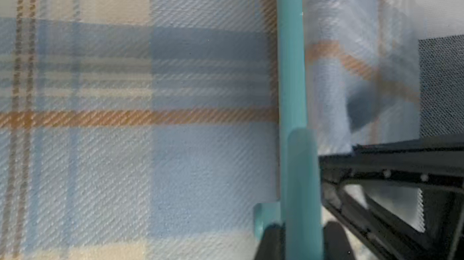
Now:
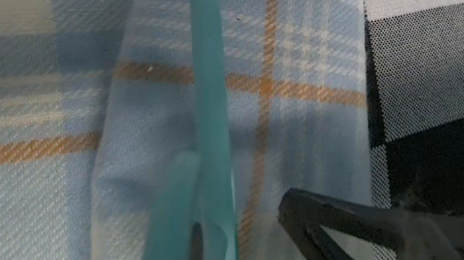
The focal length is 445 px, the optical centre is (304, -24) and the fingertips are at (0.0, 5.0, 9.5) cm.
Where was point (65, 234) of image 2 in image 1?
[148, 191]
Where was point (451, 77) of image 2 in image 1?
out of view
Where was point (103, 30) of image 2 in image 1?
[186, 27]
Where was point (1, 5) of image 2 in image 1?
[112, 1]
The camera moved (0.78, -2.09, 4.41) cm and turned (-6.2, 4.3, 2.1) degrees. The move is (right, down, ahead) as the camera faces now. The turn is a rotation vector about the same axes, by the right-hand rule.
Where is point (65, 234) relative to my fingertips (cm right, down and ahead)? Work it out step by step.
In image 1: (148, 191)
Lens distortion: small
Without the rotation = (148, 191) rotated by (6.2, -4.3, -2.1) degrees = (125, 145)
Disparity in y = 145 - 234 = -89 px
Pixels from centre = 145 - (-24) = 169 px
Depth = (focal length · move down - pixels from centre · move ahead) / disparity = (445 · (-2.09) - 169 · 4.41) / (-89) = (-930.05 - 745.29) / (-89) = -1675.34 / (-89) = 18.8 cm
Right of the camera ≈ -10.0 cm
Down from the camera ≈ 10.1 cm
From the fingertips = (right, down, depth) - fingertips = (-10.0, 10.1, 18.8) - (0.0, 5.0, 9.5) = (-10.0, 5.1, 9.3) cm
Between the fingers? no
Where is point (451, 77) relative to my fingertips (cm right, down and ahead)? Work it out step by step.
In image 1: out of view, so can't triangulate
Estimated depth ≈ 32.2 cm
Right of the camera ≈ 10.7 cm
Down from the camera ≈ 6.8 cm
From the fingertips = (right, down, depth) - fingertips = (10.7, 6.8, 32.2) - (0.0, 5.0, 9.5) = (10.7, 1.8, 22.7) cm
Between the fingers? no
